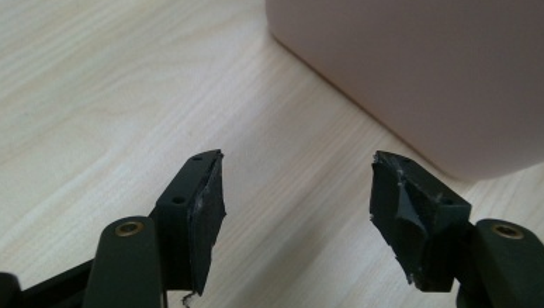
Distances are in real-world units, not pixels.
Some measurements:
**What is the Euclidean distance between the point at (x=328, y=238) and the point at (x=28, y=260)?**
13.1 cm

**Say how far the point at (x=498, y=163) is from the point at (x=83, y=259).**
18.1 cm

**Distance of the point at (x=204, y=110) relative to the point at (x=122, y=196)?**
5.7 cm

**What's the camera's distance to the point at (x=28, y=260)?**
13.0 cm

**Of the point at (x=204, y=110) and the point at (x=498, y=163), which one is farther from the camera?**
the point at (x=204, y=110)

